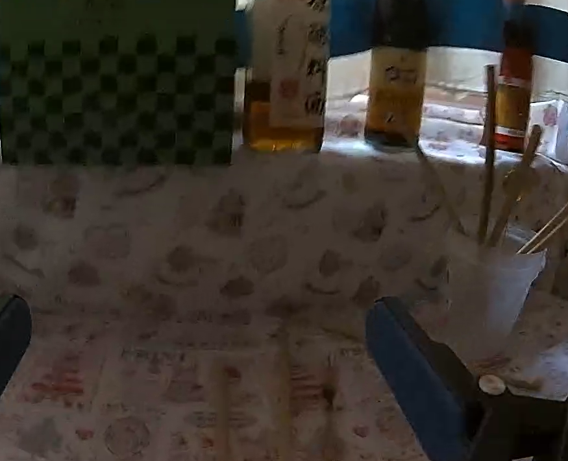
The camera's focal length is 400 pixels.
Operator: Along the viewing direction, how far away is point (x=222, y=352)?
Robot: 0.31 m.
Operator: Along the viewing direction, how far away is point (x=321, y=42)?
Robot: 0.31 m.
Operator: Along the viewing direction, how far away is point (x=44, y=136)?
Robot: 0.24 m.
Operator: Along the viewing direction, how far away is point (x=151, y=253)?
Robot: 0.31 m.
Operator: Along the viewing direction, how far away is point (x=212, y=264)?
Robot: 0.33 m.
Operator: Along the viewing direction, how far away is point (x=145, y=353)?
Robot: 0.29 m.
